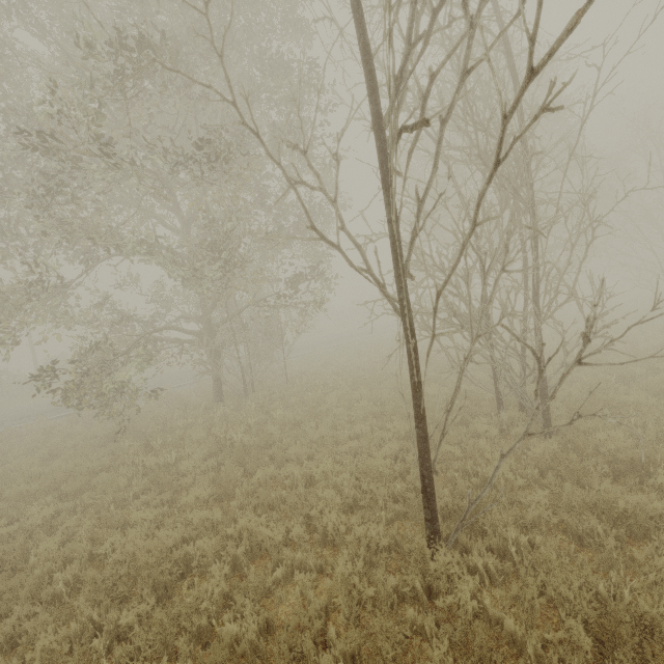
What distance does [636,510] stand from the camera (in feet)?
13.9

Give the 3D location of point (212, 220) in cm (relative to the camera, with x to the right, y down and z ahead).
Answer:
(-372, -347, 1032)

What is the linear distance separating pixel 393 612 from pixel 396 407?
5.94 meters

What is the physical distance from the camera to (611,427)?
21.8ft

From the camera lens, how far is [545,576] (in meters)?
3.57

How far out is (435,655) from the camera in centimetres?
308

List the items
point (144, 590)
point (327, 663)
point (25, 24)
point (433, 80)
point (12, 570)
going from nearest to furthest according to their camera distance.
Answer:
point (327, 663) → point (433, 80) → point (144, 590) → point (12, 570) → point (25, 24)

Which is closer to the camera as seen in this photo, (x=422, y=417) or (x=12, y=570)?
(x=422, y=417)

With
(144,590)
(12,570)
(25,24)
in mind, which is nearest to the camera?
(144,590)

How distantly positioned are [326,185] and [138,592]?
50.1 ft

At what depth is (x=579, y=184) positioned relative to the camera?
18719 mm

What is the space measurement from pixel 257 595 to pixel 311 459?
12.6ft

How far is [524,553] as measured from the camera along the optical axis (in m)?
4.28

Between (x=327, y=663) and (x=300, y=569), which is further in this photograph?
(x=300, y=569)

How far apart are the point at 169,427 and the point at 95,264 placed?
6310 mm

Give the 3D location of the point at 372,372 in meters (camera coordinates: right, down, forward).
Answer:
(1.87, 1.87, 15.11)

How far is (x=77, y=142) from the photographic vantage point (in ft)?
23.1

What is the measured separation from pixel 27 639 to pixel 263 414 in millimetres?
7336

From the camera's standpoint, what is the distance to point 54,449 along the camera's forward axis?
10.6 metres

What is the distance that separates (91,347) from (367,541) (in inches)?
372

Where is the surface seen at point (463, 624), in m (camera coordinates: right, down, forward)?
(1.39, 3.10, 3.52)

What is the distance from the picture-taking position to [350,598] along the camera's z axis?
158 inches

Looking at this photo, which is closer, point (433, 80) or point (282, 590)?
point (433, 80)
